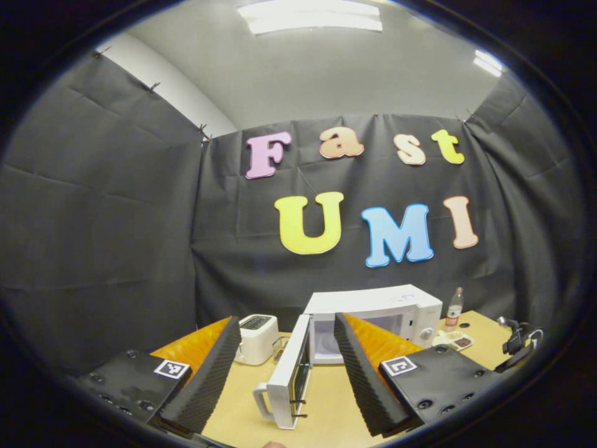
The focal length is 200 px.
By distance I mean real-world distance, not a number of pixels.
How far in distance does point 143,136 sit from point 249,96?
6.453ft

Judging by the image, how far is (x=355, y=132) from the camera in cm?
107.7

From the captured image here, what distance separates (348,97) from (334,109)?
0.984 ft

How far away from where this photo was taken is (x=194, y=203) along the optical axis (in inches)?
44.20

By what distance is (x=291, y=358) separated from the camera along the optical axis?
29.1 centimetres

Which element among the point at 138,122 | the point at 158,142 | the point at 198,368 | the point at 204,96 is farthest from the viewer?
the point at 204,96

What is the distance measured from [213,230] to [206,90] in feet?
7.76

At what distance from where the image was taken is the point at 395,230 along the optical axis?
0.90m

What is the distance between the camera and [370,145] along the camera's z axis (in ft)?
3.38

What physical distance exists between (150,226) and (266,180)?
0.69m

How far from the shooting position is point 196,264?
1.01m

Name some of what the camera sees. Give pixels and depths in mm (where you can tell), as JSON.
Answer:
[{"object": "open door", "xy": [290, 373]}, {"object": "white toaster", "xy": [257, 336], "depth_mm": 561}, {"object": "microwave", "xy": [382, 304], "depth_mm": 545}]

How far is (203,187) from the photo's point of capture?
114.0 centimetres

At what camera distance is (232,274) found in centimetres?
96.1

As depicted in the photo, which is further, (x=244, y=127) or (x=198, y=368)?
(x=244, y=127)

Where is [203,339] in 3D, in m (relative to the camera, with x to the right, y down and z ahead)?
(-0.058, 0.083, 0.095)

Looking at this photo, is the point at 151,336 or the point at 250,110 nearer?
the point at 151,336

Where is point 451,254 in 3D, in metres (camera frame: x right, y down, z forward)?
(0.818, 0.176, 0.811)
